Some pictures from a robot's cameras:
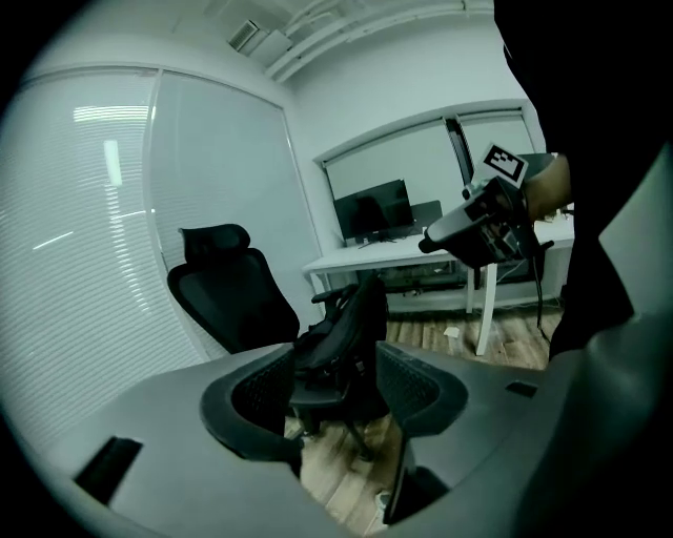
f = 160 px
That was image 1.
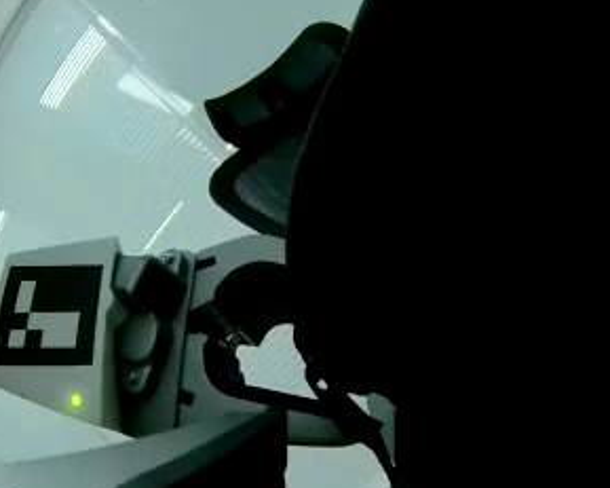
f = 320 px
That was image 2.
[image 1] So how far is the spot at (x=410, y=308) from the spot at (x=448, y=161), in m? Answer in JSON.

{"value_m": 1.58}

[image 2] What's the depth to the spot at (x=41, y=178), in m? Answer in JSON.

{"value_m": 1.07}

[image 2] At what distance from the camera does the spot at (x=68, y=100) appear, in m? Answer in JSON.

{"value_m": 1.00}

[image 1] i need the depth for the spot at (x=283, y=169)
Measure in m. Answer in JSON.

{"value_m": 1.27}

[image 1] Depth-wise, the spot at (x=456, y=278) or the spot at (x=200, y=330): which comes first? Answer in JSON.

{"value": "spot at (x=200, y=330)"}

